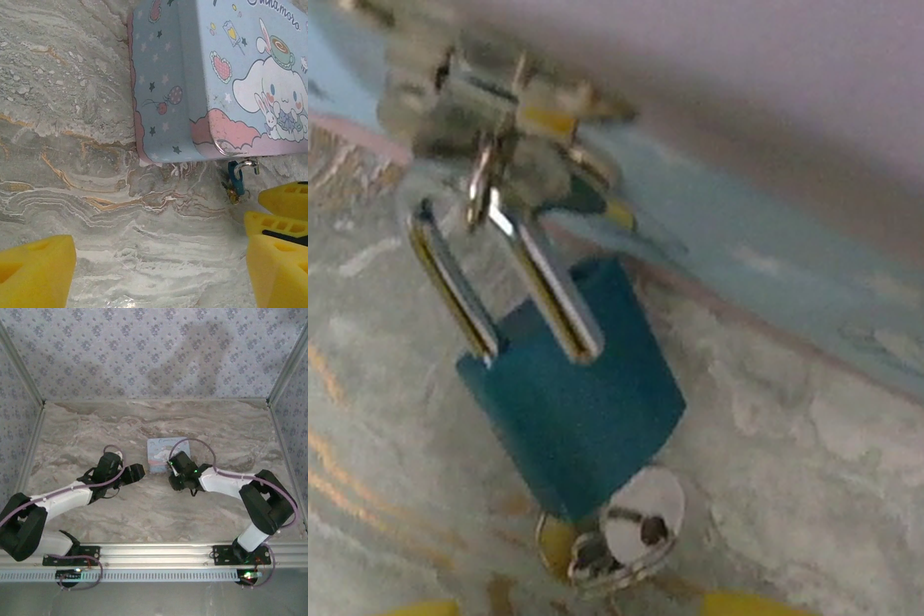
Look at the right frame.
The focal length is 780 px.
Which sits in front relative to the camera, the small teal padlock at pixel (570, 384) or point (845, 476)?
Options: the small teal padlock at pixel (570, 384) | point (845, 476)
=> the small teal padlock at pixel (570, 384)
Estimate depth: the silver key at pixel (634, 528).
Options: 4.3 inches | 8.5 inches
=> 4.3 inches
For this image, determine the depth of point (885, 537).
Options: 0.8 inches | 4.5 inches | 1.4 inches | 2.5 inches
=> 4.5 inches
Depth of point (444, 423) from the viewer?
Options: 2.9 inches | 1.3 inches | 4.3 inches | 2.0 inches
=> 4.3 inches
Has point (667, 536) got more than 3 inches of space between it and the camera?
Options: No | Yes
=> Yes
Give me the range from the camera to point (463, 520).
Options: 2.3 inches | 4.3 inches | 15.3 inches | 8.1 inches
=> 4.3 inches
